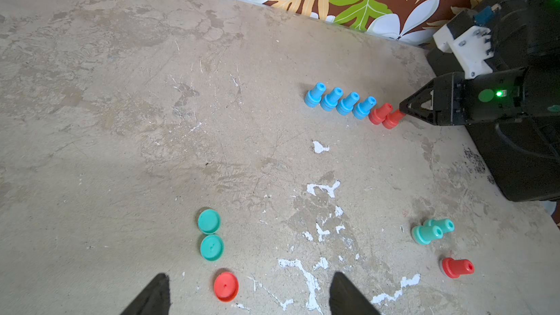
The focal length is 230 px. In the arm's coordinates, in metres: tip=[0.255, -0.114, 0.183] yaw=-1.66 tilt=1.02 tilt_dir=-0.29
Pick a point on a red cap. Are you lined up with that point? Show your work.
Red cap: at (226, 285)
Where the gripper would land if lowered vertically: (201, 293)
Offset right in the picture: about 0.025 m
Offset up in the picture: about 0.006 m
Picture right, in the arm's axes = (cos(yaw), sin(yaw)) = (cos(-1.66), sin(-1.66)) = (-0.089, -0.996)
Picture up, in the arm's axes = (-sin(yaw), cos(yaw)) = (0.996, -0.089)
Move = offset right * picture right + offset up * picture up = 0.025 * (-0.089, -0.996) + 0.006 * (0.996, -0.089) = (0.004, -0.025) m
Target = tip + move = (0.255, -0.114) + (0.004, -0.025) = (0.259, -0.139) m
Distance to move = sqrt(0.004^2 + (-0.025)^2) = 0.025 m
Lined up (within 0.02 m)? 0.025 >= 0.02, so no
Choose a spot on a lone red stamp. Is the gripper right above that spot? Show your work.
Lone red stamp: at (457, 267)
Where the gripper would land if lowered vertically: (201, 293)
Offset right in the picture: about 0.352 m
Offset up in the picture: about 0.030 m
Picture right, in the arm's axes = (cos(yaw), sin(yaw)) = (cos(-1.66), sin(-1.66)) = (-0.089, -0.996)
Picture up, in the arm's axes = (-sin(yaw), cos(yaw)) = (0.996, -0.089)
Move = offset right * picture right + offset up * picture up = 0.352 * (-0.089, -0.996) + 0.030 * (0.996, -0.089) = (-0.001, -0.353) m
Target = tip + move = (0.255, -0.114) + (-0.001, -0.353) = (0.254, -0.467) m
Distance to move = sqrt((-0.001)^2 + (-0.353)^2) = 0.353 m
Lined up (within 0.02 m)? 0.353 >= 0.02, so no
